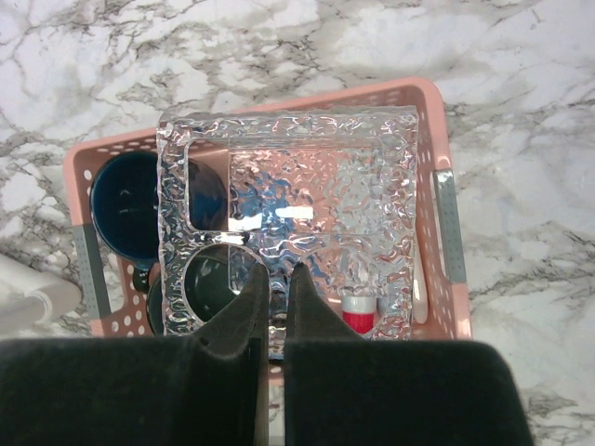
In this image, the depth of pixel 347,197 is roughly 5.2 inches.
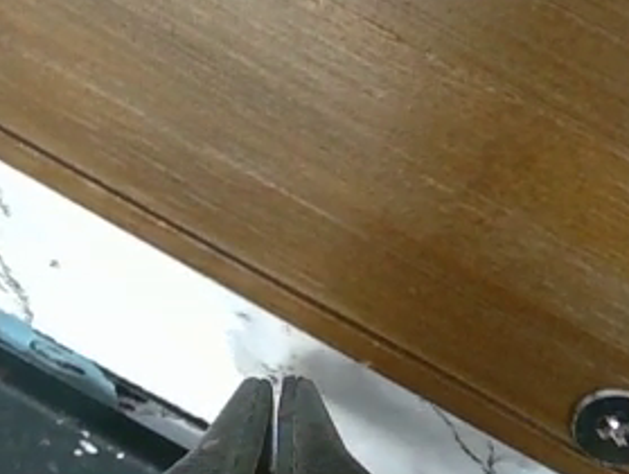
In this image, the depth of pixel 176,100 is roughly 5.5 inches.
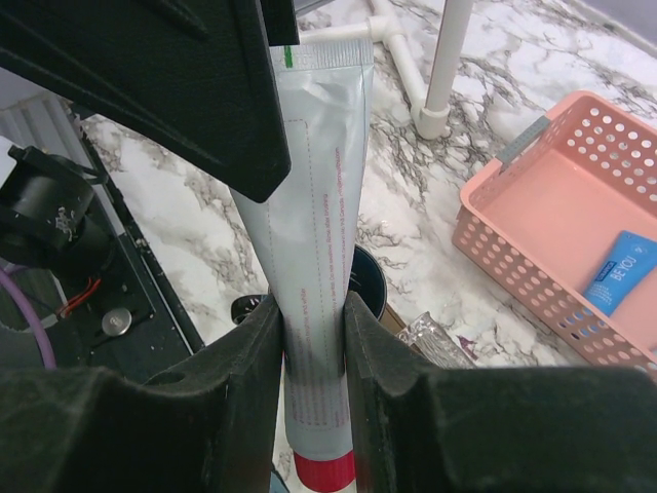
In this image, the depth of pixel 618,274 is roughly 15.3 inches.
